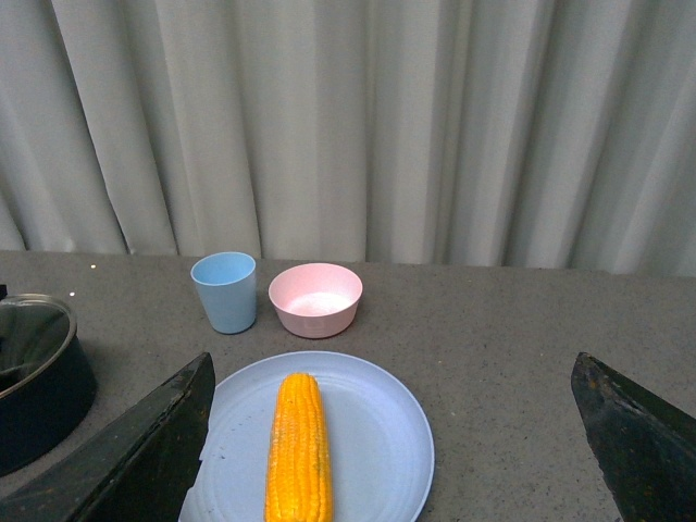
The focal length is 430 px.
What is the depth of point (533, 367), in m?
0.494
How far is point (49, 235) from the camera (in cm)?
73.3
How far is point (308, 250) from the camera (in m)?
0.707
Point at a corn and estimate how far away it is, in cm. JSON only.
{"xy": [298, 479], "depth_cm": 32.2}
